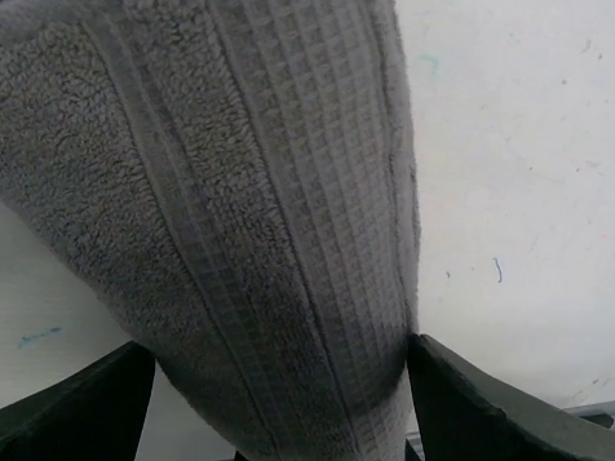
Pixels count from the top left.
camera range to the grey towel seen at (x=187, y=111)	88 mm.
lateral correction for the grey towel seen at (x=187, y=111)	13 mm left.
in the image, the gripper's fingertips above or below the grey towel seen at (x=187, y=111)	Below.
